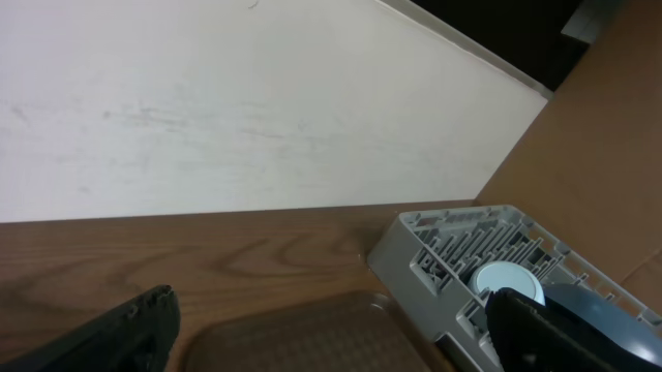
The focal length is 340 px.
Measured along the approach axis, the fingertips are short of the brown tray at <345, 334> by 23 centimeters.
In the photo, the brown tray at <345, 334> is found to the right of the gripper.
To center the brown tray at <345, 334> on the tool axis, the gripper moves 2 centimeters right and 29 centimeters down.
